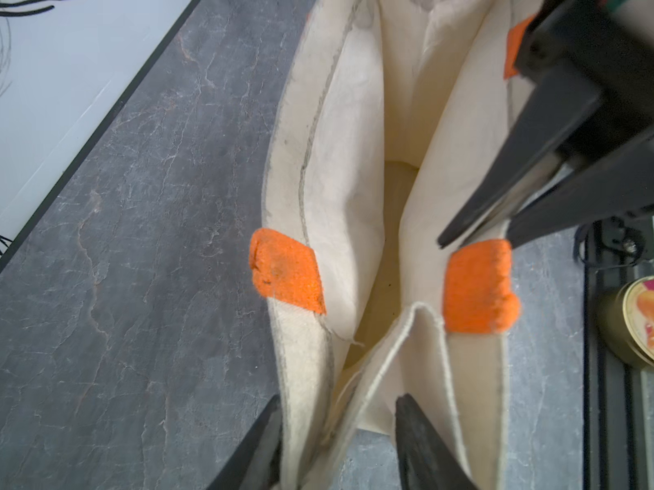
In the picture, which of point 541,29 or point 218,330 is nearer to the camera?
point 541,29

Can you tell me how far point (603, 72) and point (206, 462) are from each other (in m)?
0.395

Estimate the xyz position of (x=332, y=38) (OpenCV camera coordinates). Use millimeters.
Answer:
(5, -135, 193)

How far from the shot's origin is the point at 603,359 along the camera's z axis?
1.000ft

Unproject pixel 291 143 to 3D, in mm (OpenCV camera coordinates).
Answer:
(-21, -59, 173)

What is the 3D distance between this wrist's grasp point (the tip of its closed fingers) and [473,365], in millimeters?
48

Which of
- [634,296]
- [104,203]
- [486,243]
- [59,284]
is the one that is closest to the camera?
[486,243]

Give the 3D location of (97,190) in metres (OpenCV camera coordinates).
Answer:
(-0.315, -0.071, 0.399)

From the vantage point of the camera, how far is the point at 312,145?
18.3 centimetres

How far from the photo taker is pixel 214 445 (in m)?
0.291

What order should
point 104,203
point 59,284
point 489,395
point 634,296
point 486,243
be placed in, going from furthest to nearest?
point 104,203 → point 59,284 → point 634,296 → point 486,243 → point 489,395

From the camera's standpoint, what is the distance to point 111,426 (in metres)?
0.301

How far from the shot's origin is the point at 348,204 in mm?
204

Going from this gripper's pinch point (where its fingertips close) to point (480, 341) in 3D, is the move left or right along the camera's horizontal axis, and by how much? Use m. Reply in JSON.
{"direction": "right", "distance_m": 0.050}

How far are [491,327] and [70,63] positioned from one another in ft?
1.925

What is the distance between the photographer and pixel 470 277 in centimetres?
10.9

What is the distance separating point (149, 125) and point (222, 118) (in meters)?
0.108

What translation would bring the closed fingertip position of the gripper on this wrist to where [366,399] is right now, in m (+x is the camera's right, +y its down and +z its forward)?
(0.007, -0.005, -0.008)

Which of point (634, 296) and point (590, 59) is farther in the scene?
point (634, 296)

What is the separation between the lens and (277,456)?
79mm

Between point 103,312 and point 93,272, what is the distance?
0.052 meters

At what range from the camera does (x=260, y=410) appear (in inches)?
11.83

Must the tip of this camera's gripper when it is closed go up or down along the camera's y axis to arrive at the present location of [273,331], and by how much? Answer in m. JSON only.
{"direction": "up", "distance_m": 0.021}

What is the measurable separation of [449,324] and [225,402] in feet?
0.930

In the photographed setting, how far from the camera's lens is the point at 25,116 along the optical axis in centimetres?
38.2

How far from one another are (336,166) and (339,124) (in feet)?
0.096

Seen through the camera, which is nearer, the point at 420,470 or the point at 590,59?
the point at 420,470
